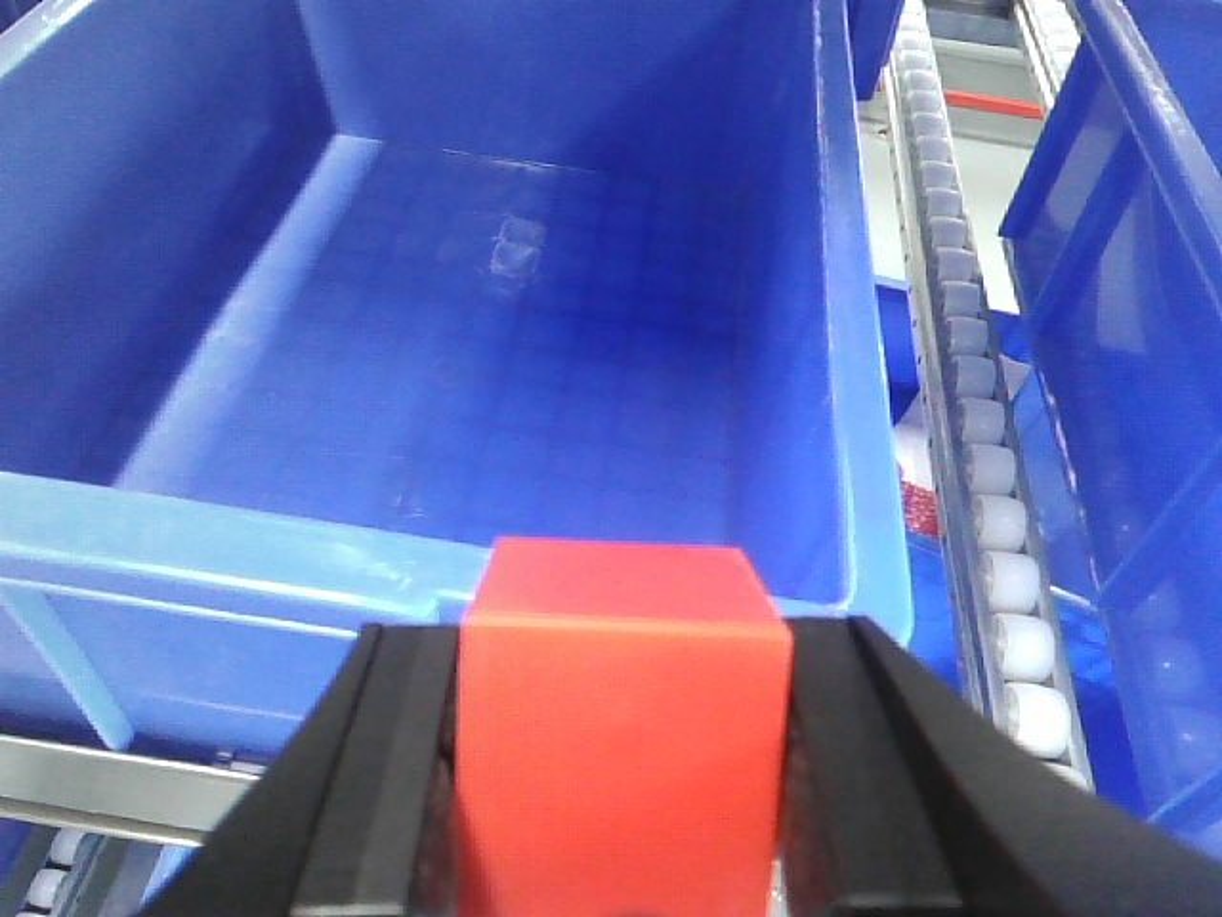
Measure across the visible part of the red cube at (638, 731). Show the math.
Actual size ≈ 3.2 cm
Endpoints: (457, 725), (783, 736)
Size in pixels = √((783 − 457)² + (736 − 725)²) = 326 px
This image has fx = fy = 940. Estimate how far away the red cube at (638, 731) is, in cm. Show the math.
Distance = focal length × actual size ÷ size in pixels = 940 × 3.2 ÷ 326 = 9.2 cm
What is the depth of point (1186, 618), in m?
0.380
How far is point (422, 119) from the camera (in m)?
0.655
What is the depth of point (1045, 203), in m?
0.608
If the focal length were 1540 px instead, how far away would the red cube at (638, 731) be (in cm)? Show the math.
Distance = focal length × actual size ÷ size in pixels = 1540 × 3.2 ÷ 326 = 15.1 cm
